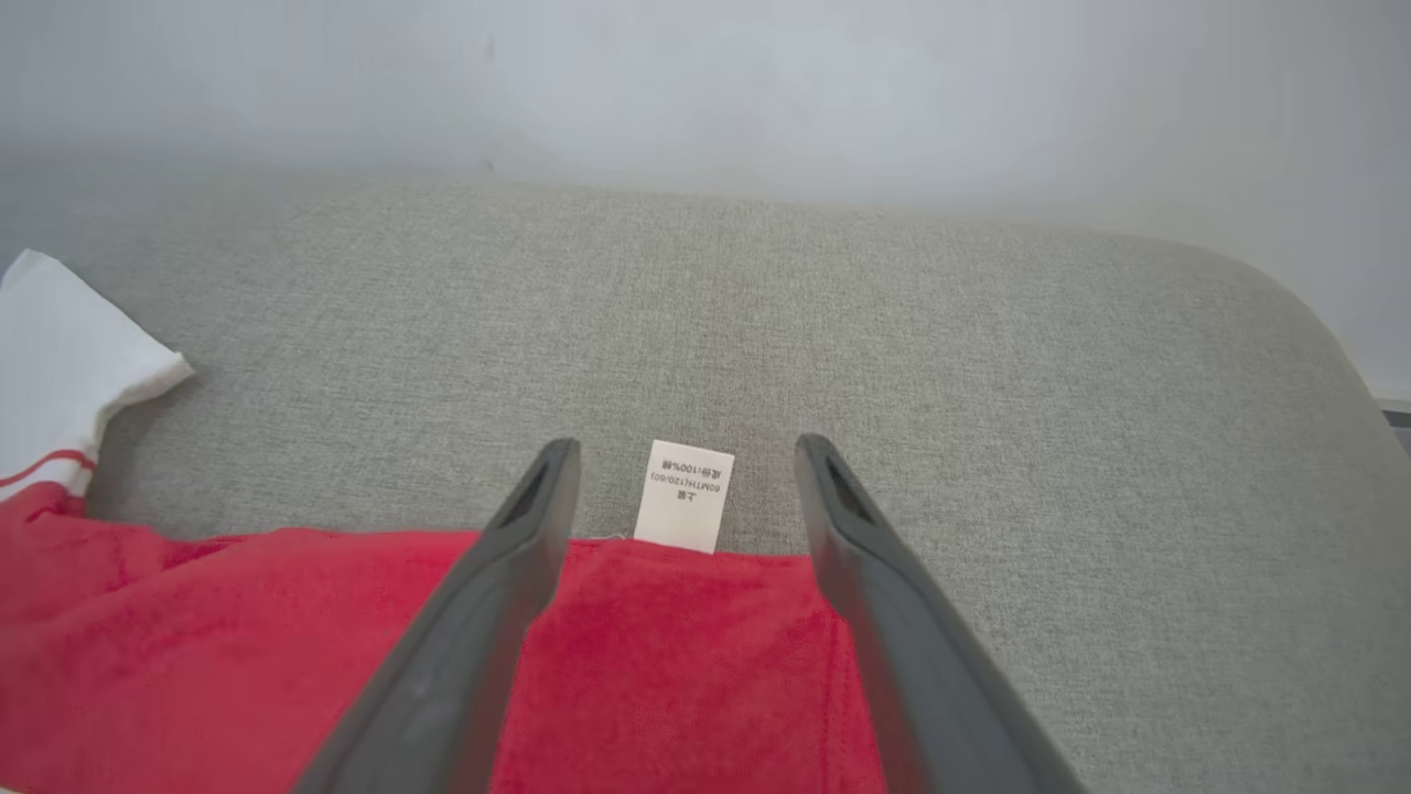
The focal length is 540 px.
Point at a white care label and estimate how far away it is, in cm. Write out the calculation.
Location: (688, 470)
Opposite edges: (673, 545), (693, 448)
Size in pixels = √((693 − 673)² + (545 − 448)²) = 99 px
Physical size ≈ 3.1 cm
Distance from the camera = focal length × physical size / size in pixels = 540 × 3.1 / 99 = 16.9 cm
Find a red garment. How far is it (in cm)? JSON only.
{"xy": [193, 652], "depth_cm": 14.0}
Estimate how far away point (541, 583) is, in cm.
8.6
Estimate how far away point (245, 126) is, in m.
0.396
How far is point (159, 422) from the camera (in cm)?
18.6
